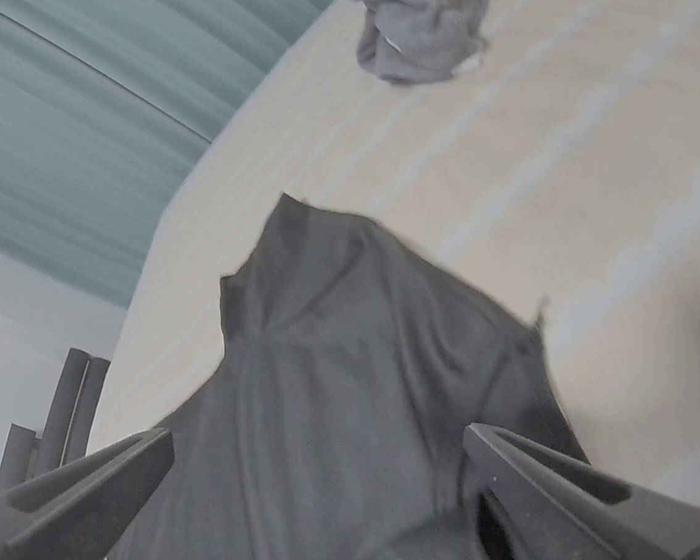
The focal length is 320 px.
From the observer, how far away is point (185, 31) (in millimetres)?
1000

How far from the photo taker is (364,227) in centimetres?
22.4

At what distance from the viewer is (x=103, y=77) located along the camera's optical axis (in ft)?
3.365

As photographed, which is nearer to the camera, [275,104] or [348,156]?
[348,156]

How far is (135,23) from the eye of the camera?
907 millimetres

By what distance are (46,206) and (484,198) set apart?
230.5cm

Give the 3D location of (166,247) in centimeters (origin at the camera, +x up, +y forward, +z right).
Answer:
(9.7, 84.9, -53.8)

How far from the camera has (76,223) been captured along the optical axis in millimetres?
1559

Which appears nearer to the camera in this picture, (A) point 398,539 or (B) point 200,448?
(A) point 398,539

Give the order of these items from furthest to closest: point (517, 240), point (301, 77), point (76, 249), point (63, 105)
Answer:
point (76, 249), point (63, 105), point (301, 77), point (517, 240)

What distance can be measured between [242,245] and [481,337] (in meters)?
0.332

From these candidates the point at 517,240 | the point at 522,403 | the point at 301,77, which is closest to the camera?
the point at 522,403

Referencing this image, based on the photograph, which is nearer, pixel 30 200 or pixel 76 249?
pixel 30 200

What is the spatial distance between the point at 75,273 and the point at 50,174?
0.871 m

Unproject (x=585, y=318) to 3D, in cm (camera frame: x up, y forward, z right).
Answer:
(-1.6, 12.0, 10.0)

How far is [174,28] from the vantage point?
0.975 m

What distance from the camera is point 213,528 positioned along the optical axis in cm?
20.1

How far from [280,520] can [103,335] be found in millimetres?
2571

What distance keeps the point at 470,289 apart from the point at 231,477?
0.713 ft

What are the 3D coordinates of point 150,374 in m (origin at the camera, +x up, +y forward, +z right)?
(-0.162, 0.467, -0.333)

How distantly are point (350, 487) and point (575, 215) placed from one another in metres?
0.175

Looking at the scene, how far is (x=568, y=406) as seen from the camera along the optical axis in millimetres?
111

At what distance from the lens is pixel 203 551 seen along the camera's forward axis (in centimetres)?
19.5
